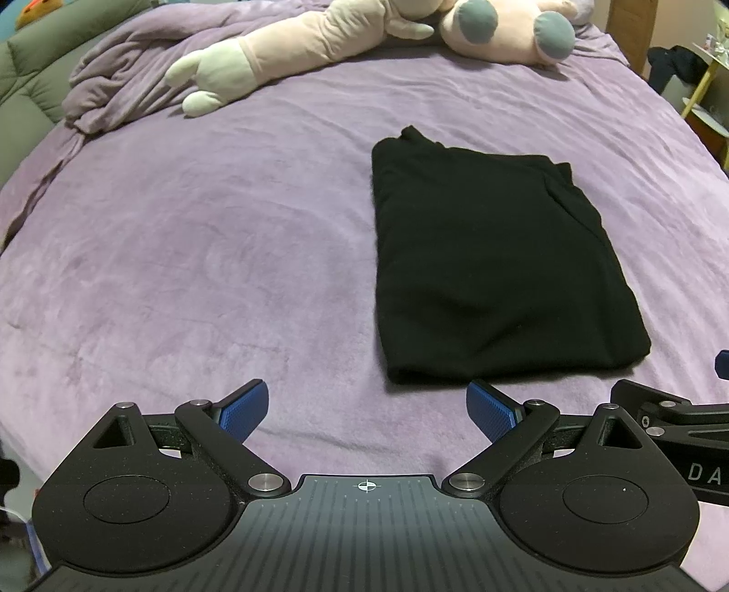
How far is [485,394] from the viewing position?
11.8cm

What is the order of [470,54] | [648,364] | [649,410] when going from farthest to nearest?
[470,54]
[648,364]
[649,410]

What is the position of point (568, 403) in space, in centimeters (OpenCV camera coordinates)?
(14.8, 7.4, 21.1)

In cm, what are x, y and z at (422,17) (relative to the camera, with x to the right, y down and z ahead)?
(12.1, -61.3, 54.0)

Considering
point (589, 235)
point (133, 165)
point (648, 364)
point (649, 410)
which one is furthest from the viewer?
point (133, 165)

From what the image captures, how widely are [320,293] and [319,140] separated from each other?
0.845 ft

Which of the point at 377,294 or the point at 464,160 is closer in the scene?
the point at 377,294

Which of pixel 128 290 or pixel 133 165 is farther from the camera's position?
pixel 133 165

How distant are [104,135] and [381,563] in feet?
3.47

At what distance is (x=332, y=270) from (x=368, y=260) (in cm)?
3.3

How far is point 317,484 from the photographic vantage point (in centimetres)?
6.1

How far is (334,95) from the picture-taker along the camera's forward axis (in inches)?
20.37

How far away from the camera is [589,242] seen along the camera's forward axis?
0.25m

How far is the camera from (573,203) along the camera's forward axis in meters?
0.28

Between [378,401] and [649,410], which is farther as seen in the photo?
[378,401]

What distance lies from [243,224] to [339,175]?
125 mm

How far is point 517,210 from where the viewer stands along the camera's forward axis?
11.03 inches

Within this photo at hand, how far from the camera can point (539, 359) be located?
0.711ft

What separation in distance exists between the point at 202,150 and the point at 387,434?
1.648 ft

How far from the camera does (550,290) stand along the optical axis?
23.1 centimetres

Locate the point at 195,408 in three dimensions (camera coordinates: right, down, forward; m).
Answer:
(-0.050, 0.031, 0.087)

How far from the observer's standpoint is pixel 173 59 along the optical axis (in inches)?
22.86

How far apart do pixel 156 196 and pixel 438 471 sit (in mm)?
486
